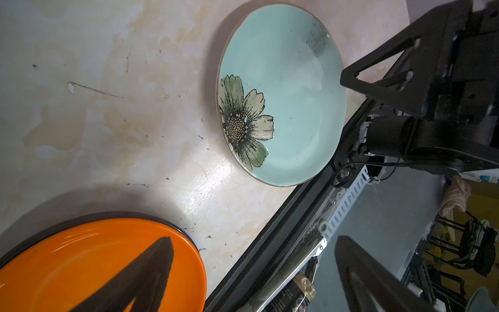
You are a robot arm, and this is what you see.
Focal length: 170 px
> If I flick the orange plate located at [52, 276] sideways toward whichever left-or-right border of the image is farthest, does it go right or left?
Right.
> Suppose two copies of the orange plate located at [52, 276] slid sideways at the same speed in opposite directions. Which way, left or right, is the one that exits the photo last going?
Right.
